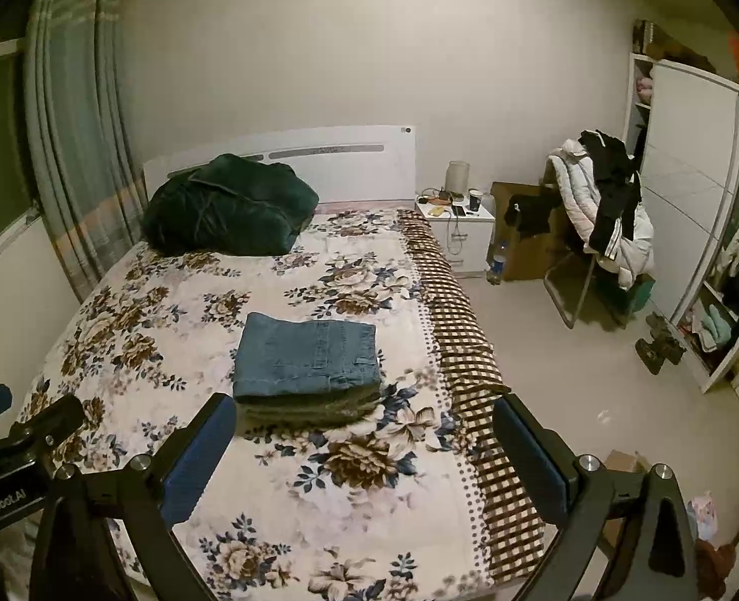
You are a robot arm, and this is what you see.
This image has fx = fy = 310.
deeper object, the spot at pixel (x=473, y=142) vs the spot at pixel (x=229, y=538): the spot at pixel (x=473, y=142)
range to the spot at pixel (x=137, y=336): 3.6 ft
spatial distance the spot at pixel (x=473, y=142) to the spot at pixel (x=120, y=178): 9.4 ft
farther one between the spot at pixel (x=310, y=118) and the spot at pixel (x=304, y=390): the spot at pixel (x=310, y=118)
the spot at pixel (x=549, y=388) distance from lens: 5.3 ft
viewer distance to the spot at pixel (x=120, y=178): 5.7 ft
